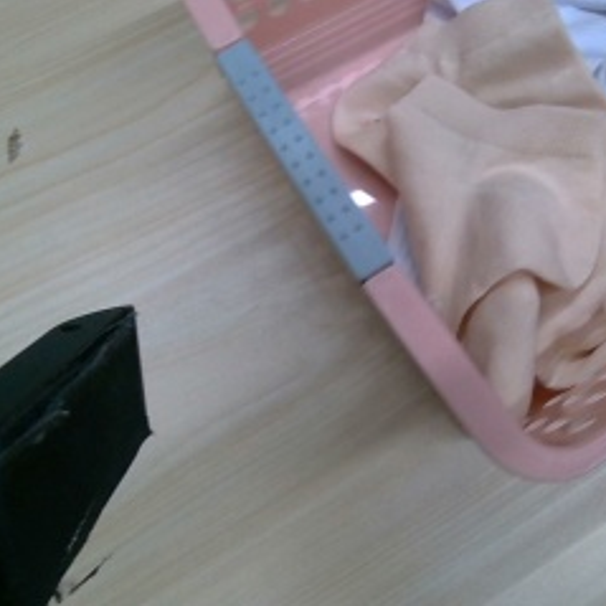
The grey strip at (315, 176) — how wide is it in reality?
1.1 centimetres
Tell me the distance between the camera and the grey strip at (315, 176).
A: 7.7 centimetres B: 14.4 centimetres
B
